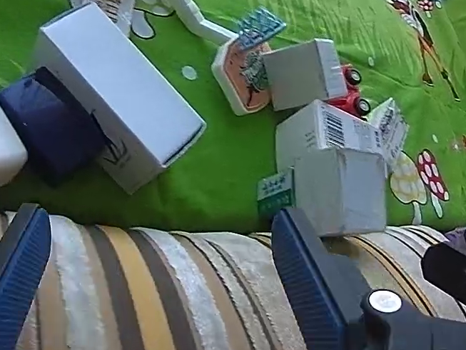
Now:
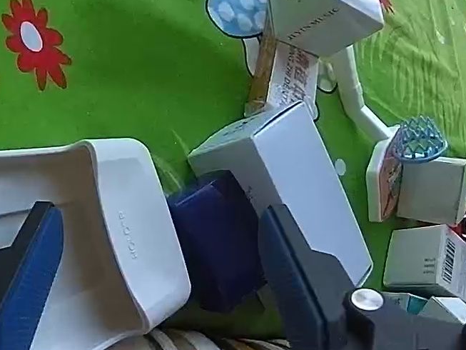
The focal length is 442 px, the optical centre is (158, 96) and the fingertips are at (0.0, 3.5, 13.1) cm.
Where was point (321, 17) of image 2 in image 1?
out of view
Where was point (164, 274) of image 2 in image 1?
out of view
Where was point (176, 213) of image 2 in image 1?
[2, 100]
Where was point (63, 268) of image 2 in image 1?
out of view
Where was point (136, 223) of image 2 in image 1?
out of view
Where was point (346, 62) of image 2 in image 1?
out of view
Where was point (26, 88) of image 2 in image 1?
out of view
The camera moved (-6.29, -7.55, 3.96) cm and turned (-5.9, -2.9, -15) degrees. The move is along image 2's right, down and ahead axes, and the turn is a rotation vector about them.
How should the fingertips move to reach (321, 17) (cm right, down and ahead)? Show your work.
Match in image 1: out of view, so can't triangulate
Depth: about 18.6 cm
Right of the camera: about 7.3 cm
Down from the camera: about -3.5 cm
From the fingertips = (right, down, depth) - fingertips = (7.3, -3.5, 18.6) - (0.0, 3.5, 13.1) = (7.3, -7.0, 5.5) cm
If I closed now, would that point be between the fingertips? no
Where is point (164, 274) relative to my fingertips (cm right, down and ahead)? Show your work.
Match in image 1: out of view, so can't triangulate
Depth: about 13.0 cm
Right of the camera: about 0.2 cm
Down from the camera: about 5.5 cm
From the fingertips = (right, down, depth) - fingertips = (0.2, 5.5, 13.0) - (0.0, 3.5, 13.1) = (0.2, 2.0, -0.1) cm
If I closed now, would that point be between the fingertips? no
